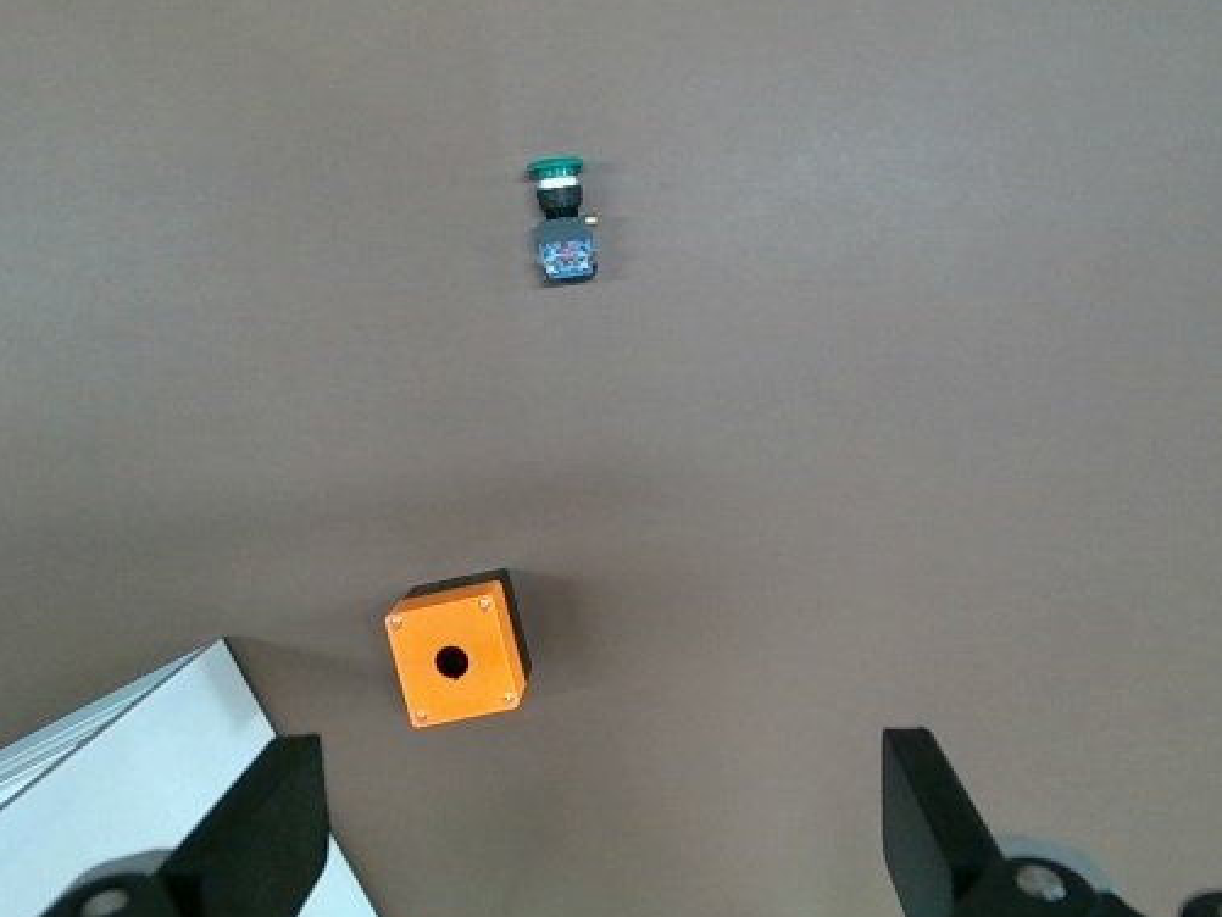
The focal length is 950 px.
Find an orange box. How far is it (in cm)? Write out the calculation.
Position in the image: (457, 642)
Edges: (397, 664), (522, 635)
Apparent span = √((522 - 397)² + (664 - 635)²) = 128 px
Real span ≈ 8.2 cm
Distance from the camera = focal length × real span / apparent span = 950 × 8.2 / 128 = 60.9 cm
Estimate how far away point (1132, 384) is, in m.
0.638
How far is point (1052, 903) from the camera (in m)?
0.100
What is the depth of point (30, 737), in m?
0.654
